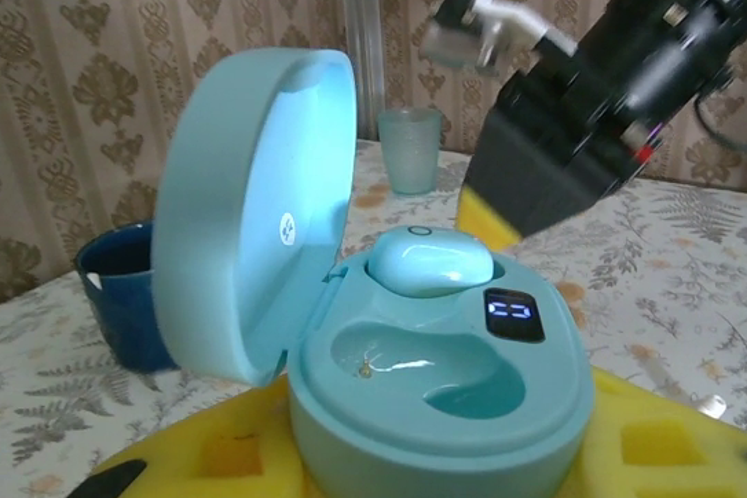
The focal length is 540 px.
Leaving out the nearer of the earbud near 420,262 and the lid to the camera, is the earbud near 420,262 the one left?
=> yes
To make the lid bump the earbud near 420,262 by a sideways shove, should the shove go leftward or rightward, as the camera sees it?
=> rightward
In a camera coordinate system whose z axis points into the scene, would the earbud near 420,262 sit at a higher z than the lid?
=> yes
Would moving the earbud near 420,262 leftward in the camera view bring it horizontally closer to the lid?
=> yes
